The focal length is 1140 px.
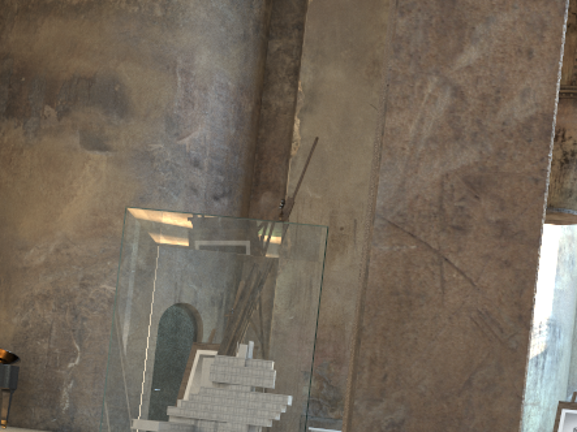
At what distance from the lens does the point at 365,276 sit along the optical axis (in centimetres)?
425

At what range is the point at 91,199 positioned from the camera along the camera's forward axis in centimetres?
1802

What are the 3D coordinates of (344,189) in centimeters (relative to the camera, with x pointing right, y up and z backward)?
(54, 25, -1138)

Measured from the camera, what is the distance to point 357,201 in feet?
37.3

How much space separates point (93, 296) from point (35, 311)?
947 millimetres

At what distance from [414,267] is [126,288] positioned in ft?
137

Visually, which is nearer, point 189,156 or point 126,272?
point 189,156

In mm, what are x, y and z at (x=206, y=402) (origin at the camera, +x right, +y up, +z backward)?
(-2295, -5236, -31866)

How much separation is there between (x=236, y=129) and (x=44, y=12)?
359 cm

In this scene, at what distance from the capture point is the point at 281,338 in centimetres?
5776

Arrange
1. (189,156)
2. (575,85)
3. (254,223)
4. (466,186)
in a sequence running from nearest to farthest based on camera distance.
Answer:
(466,186), (575,85), (189,156), (254,223)

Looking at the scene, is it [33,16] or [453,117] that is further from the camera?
[33,16]

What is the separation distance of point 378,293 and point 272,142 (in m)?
16.0

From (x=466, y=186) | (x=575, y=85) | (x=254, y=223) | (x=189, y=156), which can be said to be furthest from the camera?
(x=254, y=223)

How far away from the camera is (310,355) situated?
192ft

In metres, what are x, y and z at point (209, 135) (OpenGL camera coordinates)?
(-1.30, 1.27, -18.91)

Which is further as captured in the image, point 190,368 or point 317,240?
point 190,368

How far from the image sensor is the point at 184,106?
735 inches

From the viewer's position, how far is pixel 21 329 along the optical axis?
17.8 metres

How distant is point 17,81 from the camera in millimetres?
18720

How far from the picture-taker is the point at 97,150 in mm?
18146

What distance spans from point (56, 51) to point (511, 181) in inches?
595

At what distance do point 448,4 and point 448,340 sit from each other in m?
1.23
